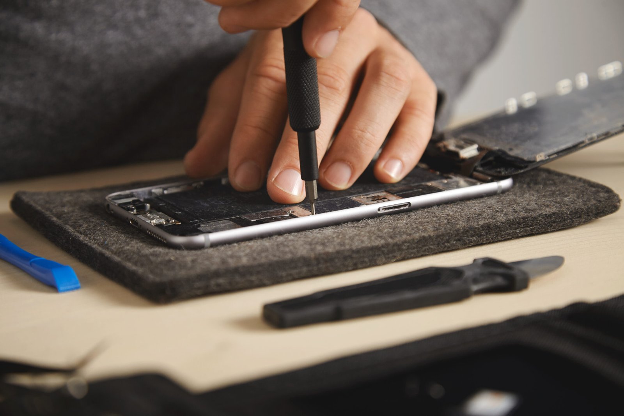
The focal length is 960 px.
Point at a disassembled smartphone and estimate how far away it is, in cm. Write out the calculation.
Location: (268, 218)
Endpoints: (109, 211), (508, 186)
Size in the image = sqrt((508 - 109)^2 + (211 - 186)^2) = 400 px
Actual size: about 14.5 cm
Distance = focal length * actual size / size in the image = 960 * 14.5 / 400 = 34.8 cm
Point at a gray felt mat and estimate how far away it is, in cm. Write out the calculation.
Location: (304, 247)
Endpoints: (15, 213), (618, 204)
Size in the image = sqrt((618 - 15)^2 + (213 - 204)^2) = 603 px
Actual size: about 20.3 cm
Distance = focal length * actual size / size in the image = 960 * 20.3 / 603 = 32.3 cm
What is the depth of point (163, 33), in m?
0.501
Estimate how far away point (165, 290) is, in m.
0.288
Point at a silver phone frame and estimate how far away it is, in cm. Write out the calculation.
Location: (304, 221)
Endpoints: (114, 215), (510, 187)
Size in the image = sqrt((510 - 114)^2 + (215 - 187)^2) = 397 px
Actual size: about 13.8 cm
Distance = focal length * actual size / size in the image = 960 * 13.8 / 397 = 33.4 cm
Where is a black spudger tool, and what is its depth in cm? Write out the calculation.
Location: (410, 291)
Endpoints: (265, 318), (562, 263)
Size in the image = sqrt((562 - 265)^2 + (318 - 263)^2) = 302 px
Actual size: about 9.0 cm
Distance = focal length * actual size / size in the image = 960 * 9.0 / 302 = 28.6 cm
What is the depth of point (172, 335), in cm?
27.3
